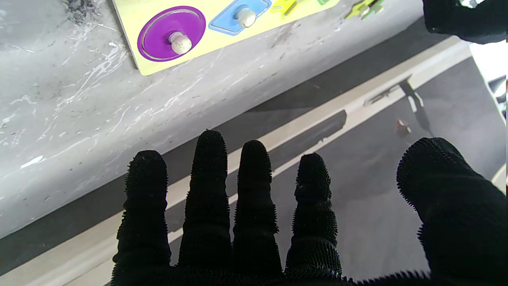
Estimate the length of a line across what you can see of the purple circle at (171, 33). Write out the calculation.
Real span ≈ 4.9 cm
Endpoints: (141, 53), (202, 14)
Span in the image = √((202 − 141)² + (53 − 14)²) = 72 px
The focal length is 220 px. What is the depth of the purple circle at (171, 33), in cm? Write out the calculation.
Depth = focal length × real span ÷ span in the image = 220 × 4.9 ÷ 72 = 15.0 cm
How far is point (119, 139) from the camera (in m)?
0.267
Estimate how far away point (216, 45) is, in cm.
18.6
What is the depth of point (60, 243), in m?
0.375
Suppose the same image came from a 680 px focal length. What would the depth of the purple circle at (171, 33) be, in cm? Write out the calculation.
Depth = focal length × real span ÷ span in the image = 680 × 4.9 ÷ 72 = 46.3 cm
